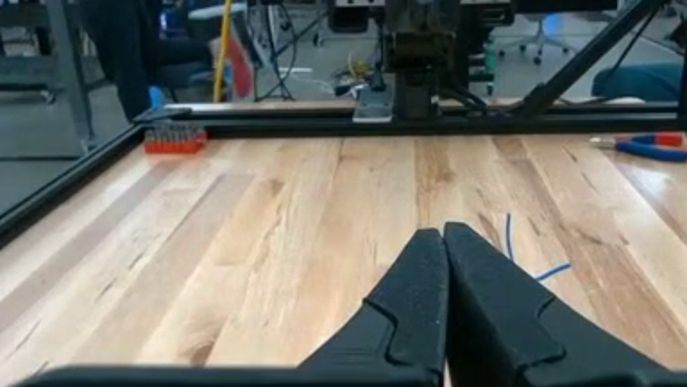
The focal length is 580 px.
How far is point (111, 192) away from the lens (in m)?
0.616

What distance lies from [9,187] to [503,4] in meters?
2.276

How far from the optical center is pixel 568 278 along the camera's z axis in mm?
434

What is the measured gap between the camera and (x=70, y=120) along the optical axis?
9.793 ft

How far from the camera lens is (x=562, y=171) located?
612 mm

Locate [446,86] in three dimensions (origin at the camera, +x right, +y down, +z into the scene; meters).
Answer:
(0.136, -0.141, 0.750)

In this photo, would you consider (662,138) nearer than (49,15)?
Yes

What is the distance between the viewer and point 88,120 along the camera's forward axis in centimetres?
280.7

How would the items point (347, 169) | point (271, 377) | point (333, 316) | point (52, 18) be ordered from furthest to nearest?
point (52, 18), point (347, 169), point (333, 316), point (271, 377)

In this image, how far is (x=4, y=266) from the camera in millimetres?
491

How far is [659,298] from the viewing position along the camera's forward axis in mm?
404

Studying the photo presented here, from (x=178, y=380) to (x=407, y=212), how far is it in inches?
20.18

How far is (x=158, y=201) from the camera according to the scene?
0.591 metres

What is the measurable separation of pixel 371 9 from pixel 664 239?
0.349m

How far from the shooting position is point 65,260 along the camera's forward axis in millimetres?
493

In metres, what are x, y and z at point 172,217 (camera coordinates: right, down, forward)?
(-0.157, 0.021, 0.555)

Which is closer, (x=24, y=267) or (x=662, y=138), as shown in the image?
(x=24, y=267)

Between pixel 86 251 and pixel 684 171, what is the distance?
0.593 metres

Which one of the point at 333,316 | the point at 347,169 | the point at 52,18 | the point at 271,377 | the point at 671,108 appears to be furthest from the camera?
the point at 52,18

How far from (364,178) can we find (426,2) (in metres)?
0.197

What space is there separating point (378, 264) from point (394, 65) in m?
0.335

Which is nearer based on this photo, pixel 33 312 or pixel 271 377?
pixel 271 377

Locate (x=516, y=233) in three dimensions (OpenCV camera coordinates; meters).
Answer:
(0.150, 0.035, 0.494)
